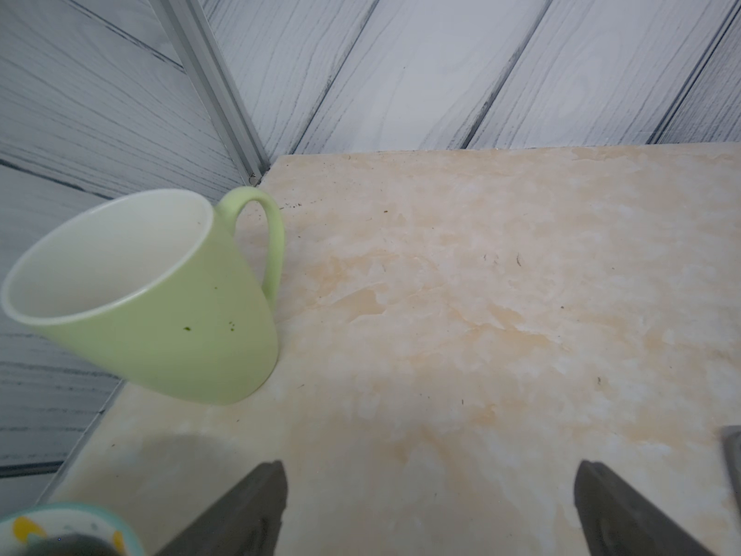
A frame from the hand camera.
- distance left right from fingers to the green mug seen at (158, 313)? I need it in millimetres.
- Left 100 millimeters.
- which way in the cam pic up or down so the jaws face the green mug seen at (158, 313)
- Up.
- How far forward along the approach axis does the green mug seen at (158, 313) sit relative to the gripper's fingertips? I need it in millimetres.
- 41 millimeters.
